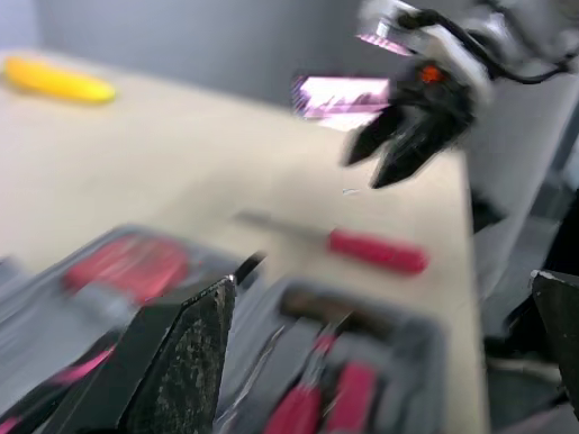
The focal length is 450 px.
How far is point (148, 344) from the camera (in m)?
0.065
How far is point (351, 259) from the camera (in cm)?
36.0
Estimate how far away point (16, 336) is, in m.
0.215
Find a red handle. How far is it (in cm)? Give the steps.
Position in the image: (399, 256)
Edge pixels: (329, 240), (427, 263)
Size in pixels = sqrt((427 - 329)**2 + (263 - 240)**2) = 101 px
Physical size ~ 8.4 cm
Distance = focal length * physical size / size in pixels = 450 * 8.4 / 101 = 37.4 cm
